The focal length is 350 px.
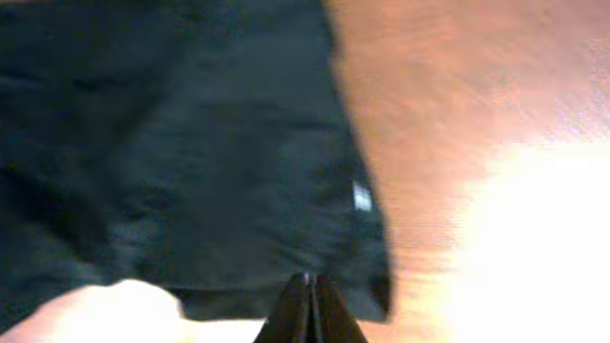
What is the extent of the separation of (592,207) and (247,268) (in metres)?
0.26

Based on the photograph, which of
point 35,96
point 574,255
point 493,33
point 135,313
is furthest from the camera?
point 135,313

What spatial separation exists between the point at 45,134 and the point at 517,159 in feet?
1.35

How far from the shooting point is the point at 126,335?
42.3 cm

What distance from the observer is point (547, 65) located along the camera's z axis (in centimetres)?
19.9

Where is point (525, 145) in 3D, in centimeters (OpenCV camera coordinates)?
(13.8, -1.6, 21.7)

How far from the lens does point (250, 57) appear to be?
0.26m

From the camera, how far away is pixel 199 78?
271mm

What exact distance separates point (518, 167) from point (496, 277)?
0.279ft

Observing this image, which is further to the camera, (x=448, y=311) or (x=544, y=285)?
(x=448, y=311)

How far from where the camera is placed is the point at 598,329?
0.798 ft

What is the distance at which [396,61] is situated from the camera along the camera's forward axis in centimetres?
22.4

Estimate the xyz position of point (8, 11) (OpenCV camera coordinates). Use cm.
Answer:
(-26.3, -14.2, 30.8)

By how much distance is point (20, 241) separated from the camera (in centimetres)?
37.4

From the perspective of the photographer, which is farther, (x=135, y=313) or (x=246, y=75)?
(x=135, y=313)

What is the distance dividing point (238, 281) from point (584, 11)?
0.31 meters

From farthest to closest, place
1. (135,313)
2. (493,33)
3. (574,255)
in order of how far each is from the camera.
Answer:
(135,313), (574,255), (493,33)

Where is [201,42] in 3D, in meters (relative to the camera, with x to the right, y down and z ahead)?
(-0.077, -0.096, 0.260)

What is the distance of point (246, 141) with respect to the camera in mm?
280

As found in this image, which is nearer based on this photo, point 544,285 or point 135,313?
point 544,285

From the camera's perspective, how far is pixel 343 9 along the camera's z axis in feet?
0.73
